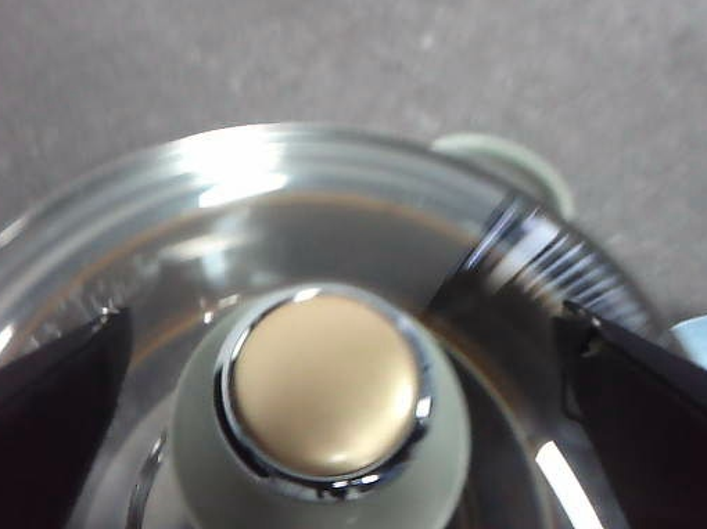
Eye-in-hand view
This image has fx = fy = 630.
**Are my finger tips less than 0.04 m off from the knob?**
yes

